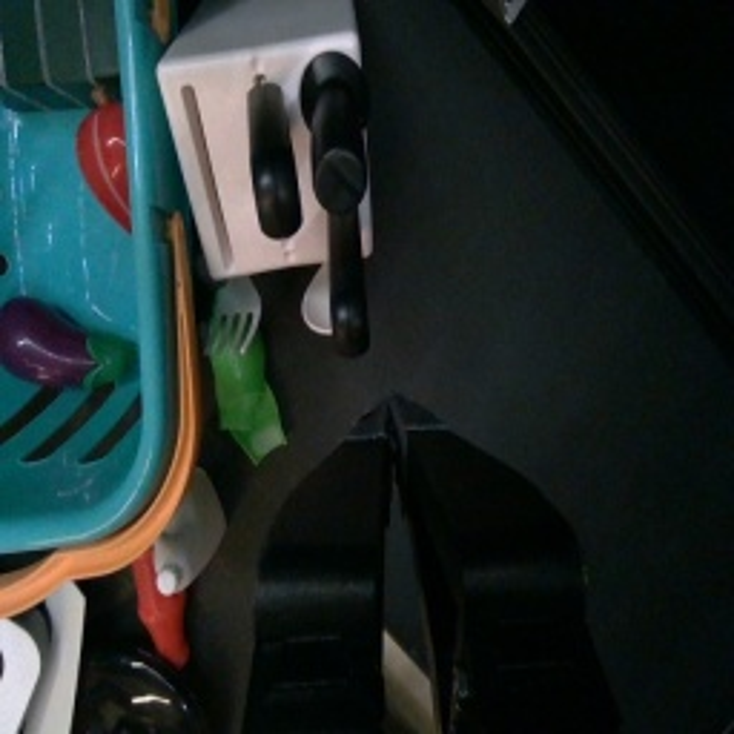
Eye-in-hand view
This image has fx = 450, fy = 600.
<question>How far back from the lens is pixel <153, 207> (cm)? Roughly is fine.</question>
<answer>15 centimetres</answer>
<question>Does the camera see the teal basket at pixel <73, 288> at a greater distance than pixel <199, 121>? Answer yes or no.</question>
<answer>yes</answer>
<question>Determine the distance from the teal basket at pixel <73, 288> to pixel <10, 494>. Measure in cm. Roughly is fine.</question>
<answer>12 centimetres</answer>
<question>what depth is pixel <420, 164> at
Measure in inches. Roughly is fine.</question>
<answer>11 inches</answer>
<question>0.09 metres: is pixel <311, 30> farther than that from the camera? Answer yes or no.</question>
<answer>yes</answer>
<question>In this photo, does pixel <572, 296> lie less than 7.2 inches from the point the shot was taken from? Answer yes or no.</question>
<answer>no</answer>
